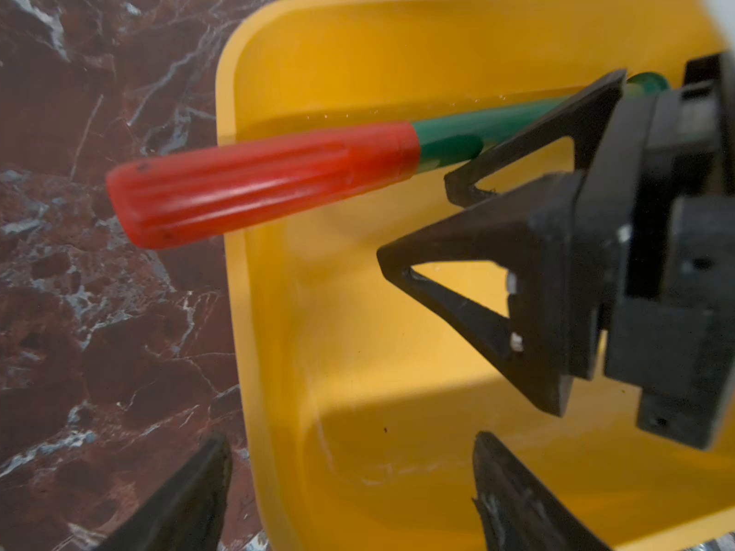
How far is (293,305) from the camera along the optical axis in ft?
0.574

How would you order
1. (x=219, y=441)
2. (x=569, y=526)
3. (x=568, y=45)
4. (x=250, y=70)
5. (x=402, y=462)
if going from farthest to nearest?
(x=568, y=45) > (x=402, y=462) > (x=250, y=70) > (x=219, y=441) > (x=569, y=526)

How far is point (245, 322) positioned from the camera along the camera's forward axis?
0.367 ft

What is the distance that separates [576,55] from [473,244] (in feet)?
0.710

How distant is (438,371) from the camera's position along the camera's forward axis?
18.6 cm

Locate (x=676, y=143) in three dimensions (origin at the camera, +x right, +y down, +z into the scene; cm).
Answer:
(6.8, -2.7, 7.1)

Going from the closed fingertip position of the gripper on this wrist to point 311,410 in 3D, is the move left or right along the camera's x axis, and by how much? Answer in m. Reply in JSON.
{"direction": "left", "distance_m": 0.025}

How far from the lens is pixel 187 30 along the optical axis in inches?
8.59

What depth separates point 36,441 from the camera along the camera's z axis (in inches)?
5.88

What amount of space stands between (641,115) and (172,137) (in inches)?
9.30

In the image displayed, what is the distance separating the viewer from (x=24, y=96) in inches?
7.39

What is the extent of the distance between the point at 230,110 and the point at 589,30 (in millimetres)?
228

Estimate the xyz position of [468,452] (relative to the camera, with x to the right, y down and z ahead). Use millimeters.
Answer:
(56, 93, 177)

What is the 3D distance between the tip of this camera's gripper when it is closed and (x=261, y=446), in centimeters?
3.4

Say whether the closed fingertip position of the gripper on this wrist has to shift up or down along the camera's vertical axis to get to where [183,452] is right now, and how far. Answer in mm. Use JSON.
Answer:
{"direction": "down", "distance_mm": 38}

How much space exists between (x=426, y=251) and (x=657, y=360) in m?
0.063

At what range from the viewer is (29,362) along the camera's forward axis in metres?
0.156

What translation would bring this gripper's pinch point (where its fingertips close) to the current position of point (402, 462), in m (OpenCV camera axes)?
(0.023, 0.045, 0.075)

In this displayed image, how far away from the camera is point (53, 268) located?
16.8 cm

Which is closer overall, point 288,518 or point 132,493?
point 288,518

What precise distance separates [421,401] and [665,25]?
0.930 feet

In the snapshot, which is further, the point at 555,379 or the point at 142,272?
the point at 142,272

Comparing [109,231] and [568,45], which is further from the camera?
[568,45]

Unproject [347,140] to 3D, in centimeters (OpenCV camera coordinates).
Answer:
(-0.8, -4.9, 11.9)

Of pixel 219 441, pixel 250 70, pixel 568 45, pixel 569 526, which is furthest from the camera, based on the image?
pixel 568 45

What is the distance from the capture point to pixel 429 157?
0.138 m
